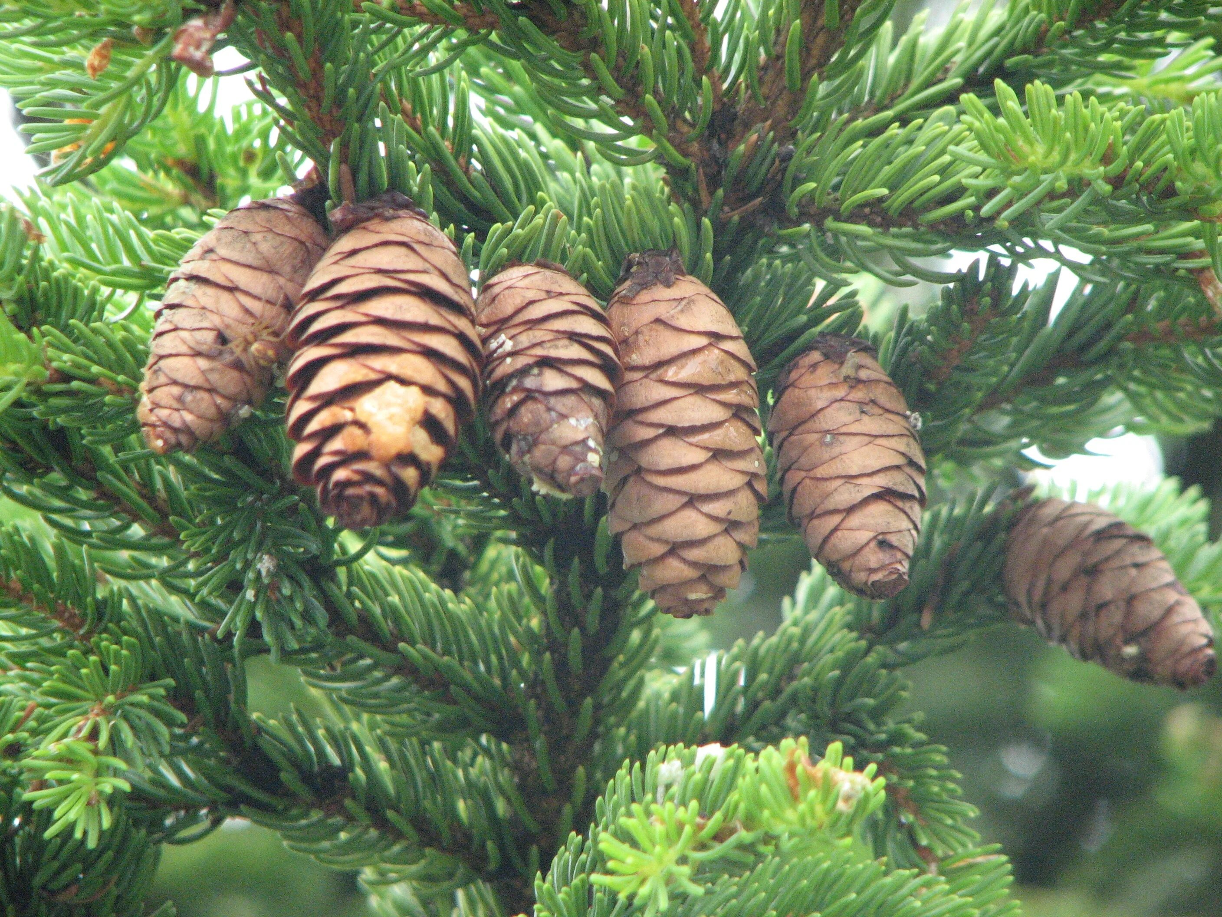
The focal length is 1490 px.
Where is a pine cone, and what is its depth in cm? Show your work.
Pixel: (682, 438)
Edges: (665, 252), (697, 614)
Span in the image = sqrt((697 - 665)^2 + (614 - 252)^2) = 363 px
Actual span ≈ 5.0 cm
Depth = focal length * actual span / span in the image = 1490 * 5.0 / 363 = 20.5 cm
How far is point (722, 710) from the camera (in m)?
0.250
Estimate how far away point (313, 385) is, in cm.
18.2
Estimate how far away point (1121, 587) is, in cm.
24.9
